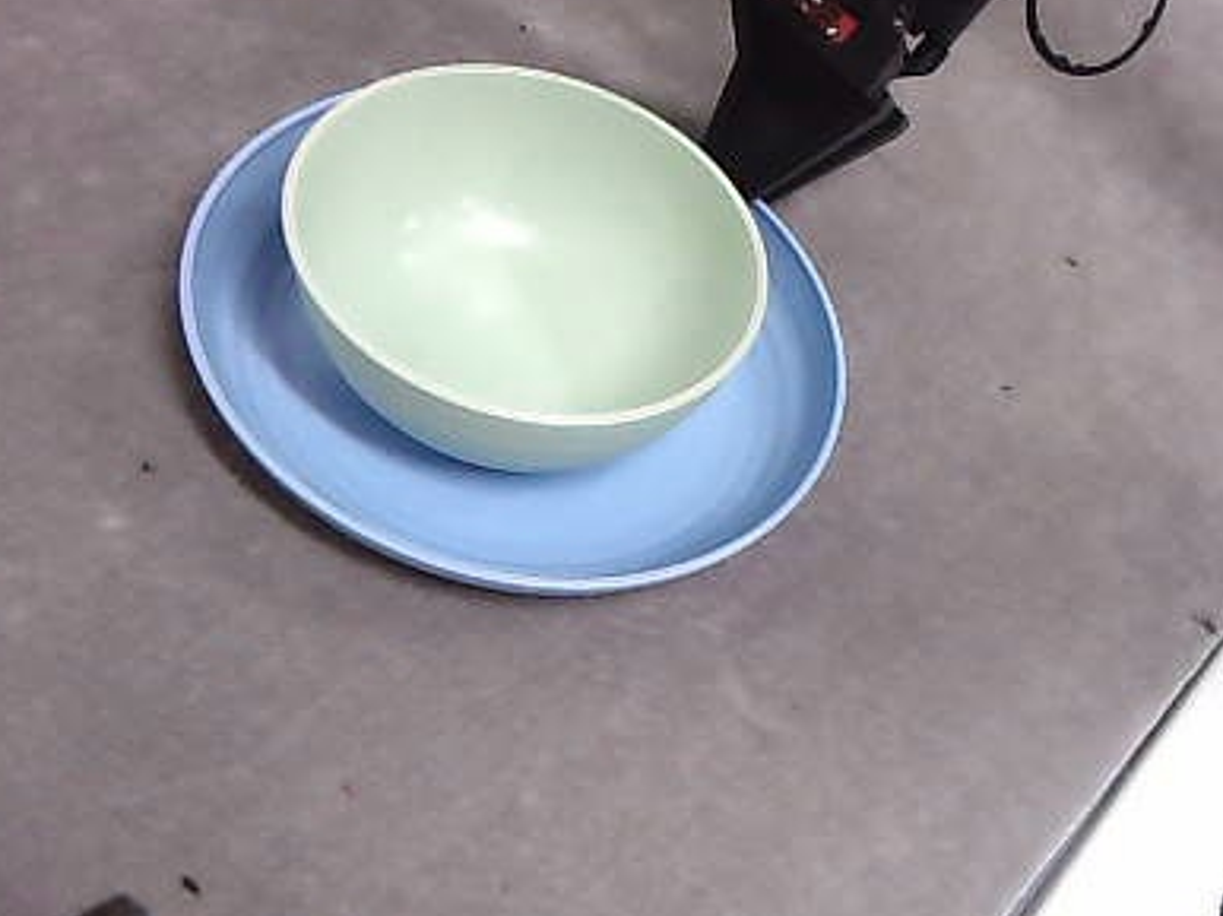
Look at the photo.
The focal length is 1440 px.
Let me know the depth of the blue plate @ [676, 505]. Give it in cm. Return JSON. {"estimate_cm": 42.9}
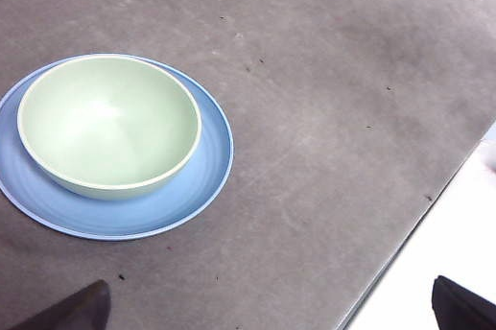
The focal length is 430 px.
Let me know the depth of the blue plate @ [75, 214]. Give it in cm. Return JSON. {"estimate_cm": 35.3}
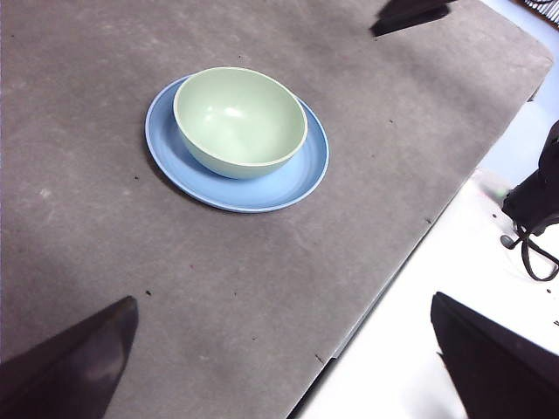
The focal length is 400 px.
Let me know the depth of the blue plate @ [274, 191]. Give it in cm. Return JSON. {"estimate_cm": 42.5}
